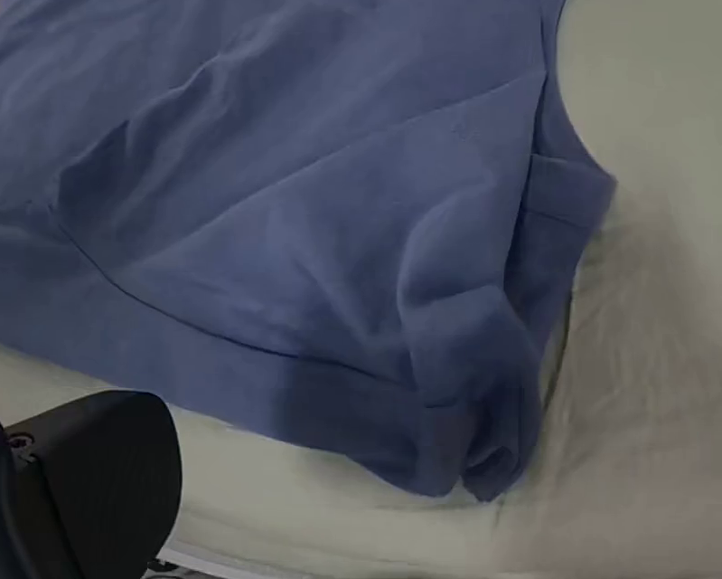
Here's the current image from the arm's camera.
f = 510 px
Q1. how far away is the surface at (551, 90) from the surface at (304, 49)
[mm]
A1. 134 mm

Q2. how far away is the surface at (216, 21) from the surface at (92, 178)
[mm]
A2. 124 mm

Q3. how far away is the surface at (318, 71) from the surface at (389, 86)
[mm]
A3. 46 mm

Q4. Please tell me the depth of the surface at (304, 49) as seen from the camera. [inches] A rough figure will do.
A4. 10 in

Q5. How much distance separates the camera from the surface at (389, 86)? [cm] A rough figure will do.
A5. 23 cm

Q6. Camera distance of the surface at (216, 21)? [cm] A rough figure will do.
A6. 29 cm

